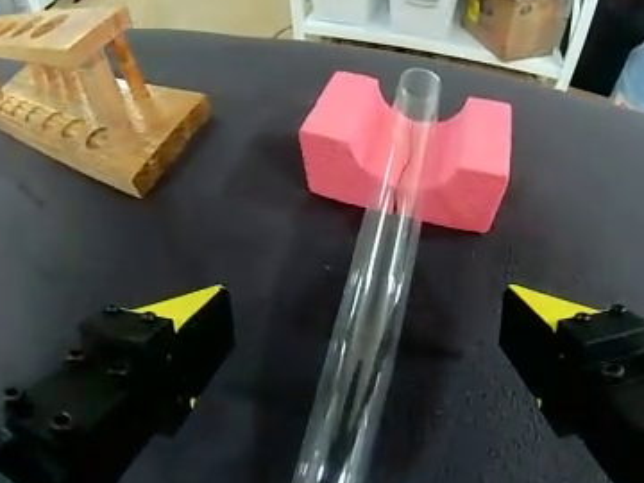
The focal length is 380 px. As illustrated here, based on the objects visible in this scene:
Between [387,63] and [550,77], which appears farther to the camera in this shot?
[550,77]

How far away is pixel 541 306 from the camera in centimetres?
8.5

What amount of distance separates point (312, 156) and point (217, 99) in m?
0.101

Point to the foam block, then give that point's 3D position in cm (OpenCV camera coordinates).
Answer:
[466,172], at (5.0, -2.3, 12.4)

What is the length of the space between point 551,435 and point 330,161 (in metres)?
0.136

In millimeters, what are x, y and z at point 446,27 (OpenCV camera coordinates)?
(454, -788, 1188)

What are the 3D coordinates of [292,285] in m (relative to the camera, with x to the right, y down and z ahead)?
(-0.012, 0.017, 0.147)

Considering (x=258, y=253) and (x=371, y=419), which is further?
(x=258, y=253)

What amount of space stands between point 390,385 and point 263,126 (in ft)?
0.471

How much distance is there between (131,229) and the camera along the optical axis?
16.6 centimetres

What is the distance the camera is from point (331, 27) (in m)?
1.356

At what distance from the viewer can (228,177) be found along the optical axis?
178 mm

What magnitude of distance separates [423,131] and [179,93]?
0.460ft

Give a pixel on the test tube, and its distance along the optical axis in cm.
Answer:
(358,322), 12.0 cm

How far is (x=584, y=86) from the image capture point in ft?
4.131

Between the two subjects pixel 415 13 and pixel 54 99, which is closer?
pixel 54 99

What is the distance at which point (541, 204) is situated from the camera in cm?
15.5

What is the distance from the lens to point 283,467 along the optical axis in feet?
0.364

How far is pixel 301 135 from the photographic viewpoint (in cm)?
14.0
